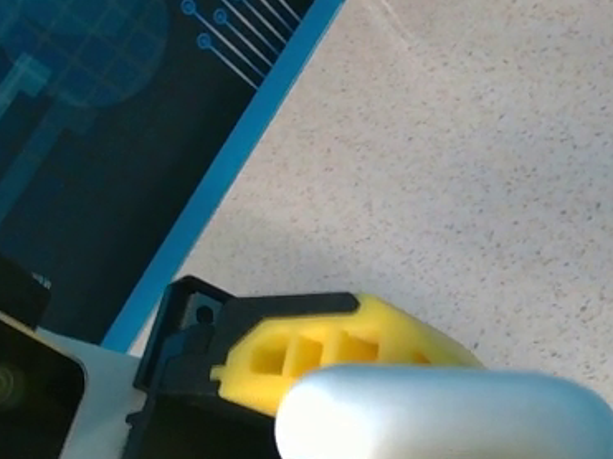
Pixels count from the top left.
(1) Depth to the spot at pixel (476, 149), please. Give it in cm.
Solution: 57.4 cm.
(2) Depth to the spot at pixel (352, 60), please. Give it in cm.
Solution: 75.2 cm.
(3) Depth to the spot at pixel (164, 311), please. Give it in cm.
Solution: 18.4 cm.
(4) Depth to the spot at pixel (63, 449), please. Give it in cm.
Solution: 14.4 cm.
(5) Depth to the spot at pixel (171, 335), please. Give it in cm.
Solution: 17.1 cm.
(6) Depth to the spot at pixel (103, 121), please. Give it in cm.
Solution: 75.5 cm.
(7) Tell me how far into the scene the spot at pixel (162, 362) sits, measured from the camera. Give it in cm.
Solution: 16.5 cm.
